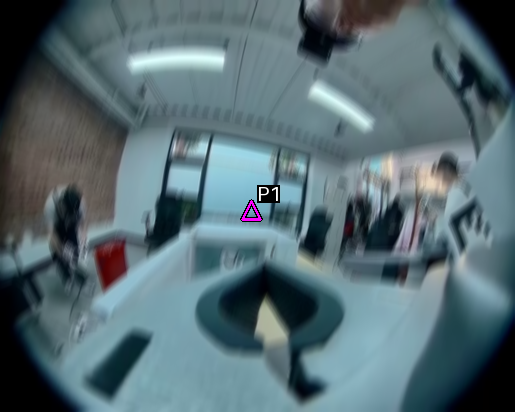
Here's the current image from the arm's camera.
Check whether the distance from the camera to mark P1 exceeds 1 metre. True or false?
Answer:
true
